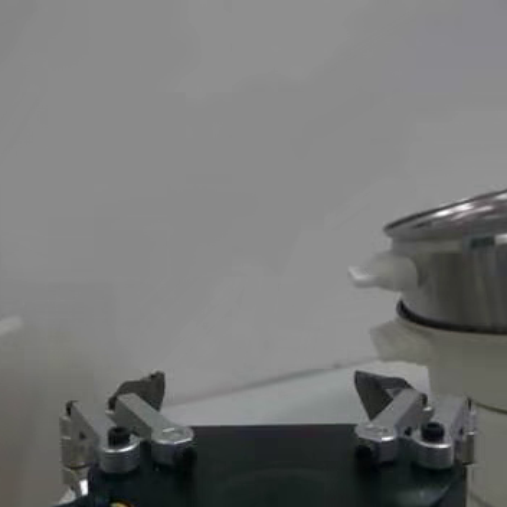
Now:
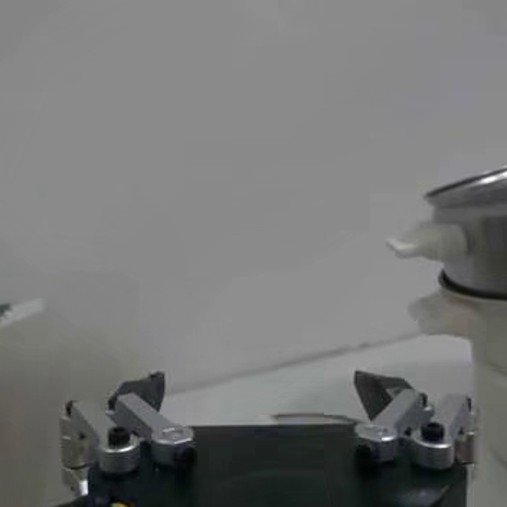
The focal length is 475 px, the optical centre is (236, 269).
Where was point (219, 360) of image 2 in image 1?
[194, 379]
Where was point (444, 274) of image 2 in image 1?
[402, 303]
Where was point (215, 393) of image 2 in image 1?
[188, 412]
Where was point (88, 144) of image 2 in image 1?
[68, 165]
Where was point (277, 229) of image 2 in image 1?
[252, 251]
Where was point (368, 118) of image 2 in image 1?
[340, 147]
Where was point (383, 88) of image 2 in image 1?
[355, 118]
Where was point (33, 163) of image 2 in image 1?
[13, 182]
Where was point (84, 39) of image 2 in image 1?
[66, 63]
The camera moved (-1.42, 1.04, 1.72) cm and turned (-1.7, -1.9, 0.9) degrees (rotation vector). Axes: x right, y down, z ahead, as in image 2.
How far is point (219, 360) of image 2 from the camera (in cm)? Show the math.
Match in image 1: (194, 379)
Lens distortion: small
Corrected for the turn = (194, 379) rotated by (1.7, 1.9, -0.9) degrees = (212, 365)
Disparity in x = 212 − 219 = -7 px, too small to triangulate
Depth ≈ 77.0 cm
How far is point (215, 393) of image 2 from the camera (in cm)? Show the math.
Match in image 1: (188, 412)
Lens distortion: small
Corrected for the turn = (188, 412) rotated by (1.7, 1.9, -0.9) degrees = (206, 397)
Disparity in x = 206 − 215 = -9 px, too small to triangulate
Depth ≈ 71.6 cm
